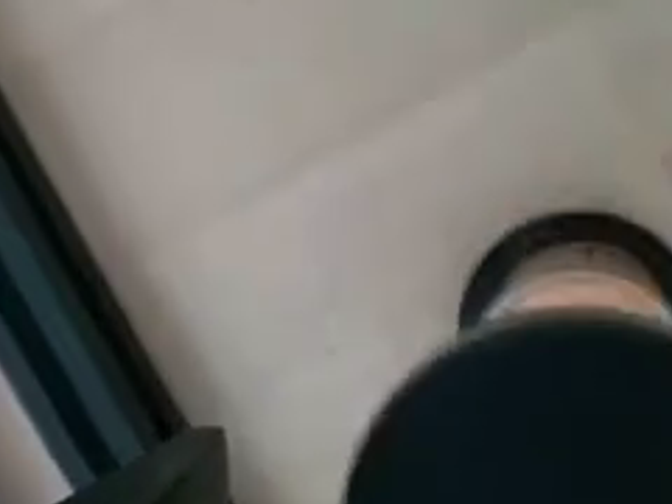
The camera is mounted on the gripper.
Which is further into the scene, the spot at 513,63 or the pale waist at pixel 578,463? spot at 513,63
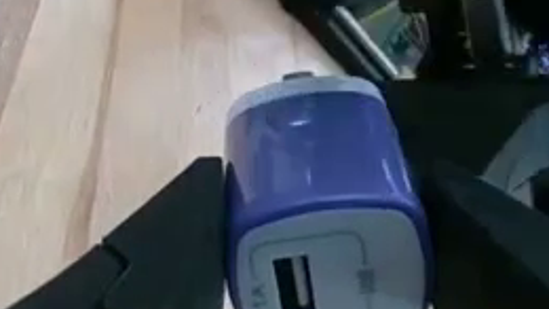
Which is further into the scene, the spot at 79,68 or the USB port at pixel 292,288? spot at 79,68
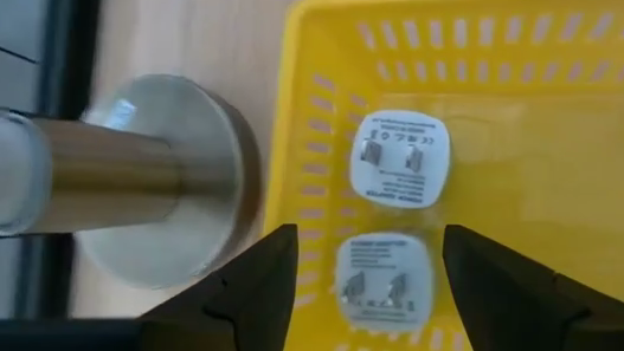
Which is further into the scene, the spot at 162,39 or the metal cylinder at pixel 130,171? spot at 162,39
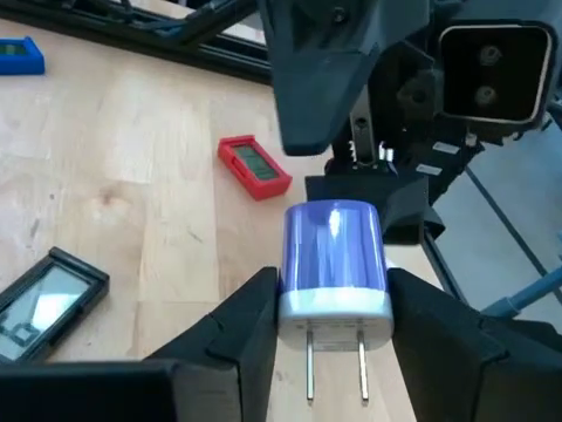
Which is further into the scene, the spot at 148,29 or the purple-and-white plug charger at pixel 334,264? spot at 148,29
